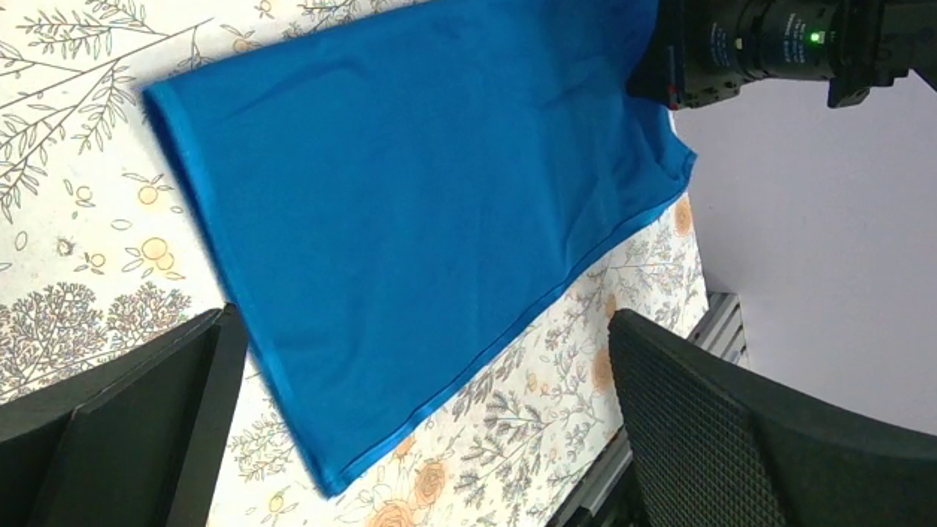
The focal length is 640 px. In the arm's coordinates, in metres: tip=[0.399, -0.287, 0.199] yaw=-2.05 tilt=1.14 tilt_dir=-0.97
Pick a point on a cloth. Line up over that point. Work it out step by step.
Cloth: at (412, 212)
Spot straight below the gripper: (122, 296)
Offset right in the picture ≈ 0.169 m
Offset up in the picture ≈ 0.048 m
Picture right, in the arm's axes = (cos(yaw), sin(yaw)) = (cos(-2.05), sin(-2.05)) = (-0.461, -0.887)
Picture up, in the arm's axes = (-sin(yaw), cos(yaw)) = (0.887, -0.461)
Move = offset right × picture right + offset up × picture up = 0.169 × (-0.461, -0.887) + 0.048 × (0.887, -0.461) = (-0.035, -0.172) m
Target = tip + move = (0.399, -0.287) + (-0.035, -0.172) = (0.364, -0.459) m
Distance to move = √((-0.035)² + (-0.172)²) = 0.176 m
Lined up before moving (within 0.02 m)? 0.176 ≥ 0.02, so no
